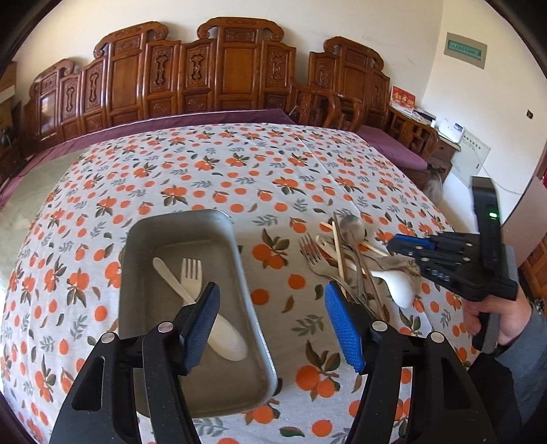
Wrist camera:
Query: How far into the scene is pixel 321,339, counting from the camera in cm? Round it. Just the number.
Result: 20
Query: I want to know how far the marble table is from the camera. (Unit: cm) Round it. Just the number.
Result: Marble table not found.
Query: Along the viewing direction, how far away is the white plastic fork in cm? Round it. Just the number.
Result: 22
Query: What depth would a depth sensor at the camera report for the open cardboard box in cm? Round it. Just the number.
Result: No open cardboard box in this image.
